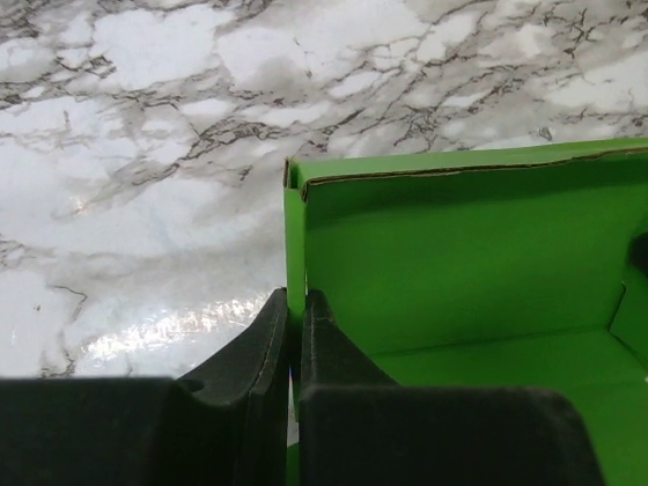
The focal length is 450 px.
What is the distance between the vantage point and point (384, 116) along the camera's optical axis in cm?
20.0

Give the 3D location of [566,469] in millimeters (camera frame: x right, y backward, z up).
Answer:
(16, -30, -15)

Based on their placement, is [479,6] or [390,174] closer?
[390,174]

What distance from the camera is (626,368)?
0.167 m

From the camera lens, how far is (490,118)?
0.654 ft

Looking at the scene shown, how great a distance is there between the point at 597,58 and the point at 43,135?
25.1 cm

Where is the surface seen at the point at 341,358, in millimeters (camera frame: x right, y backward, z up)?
(4, -89, -23)

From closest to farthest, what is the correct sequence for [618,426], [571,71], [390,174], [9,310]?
[390,174] → [618,426] → [9,310] → [571,71]

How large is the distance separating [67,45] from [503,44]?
7.91 inches

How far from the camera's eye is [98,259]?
7.36 inches

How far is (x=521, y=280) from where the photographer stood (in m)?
0.160

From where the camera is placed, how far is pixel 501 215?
15.0cm

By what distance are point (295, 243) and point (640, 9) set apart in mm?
209

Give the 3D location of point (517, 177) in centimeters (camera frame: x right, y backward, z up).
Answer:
(6.3, -14.7, 2.1)

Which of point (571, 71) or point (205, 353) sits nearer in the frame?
point (205, 353)

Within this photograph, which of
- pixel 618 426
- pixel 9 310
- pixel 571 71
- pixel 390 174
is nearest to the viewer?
pixel 390 174

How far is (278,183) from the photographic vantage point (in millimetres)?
193

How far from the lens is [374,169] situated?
118 millimetres

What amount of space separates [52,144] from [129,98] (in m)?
0.039

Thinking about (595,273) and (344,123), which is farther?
(344,123)

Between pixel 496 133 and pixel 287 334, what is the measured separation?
0.142m

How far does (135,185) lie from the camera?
0.193 m

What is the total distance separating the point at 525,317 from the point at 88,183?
0.186 metres
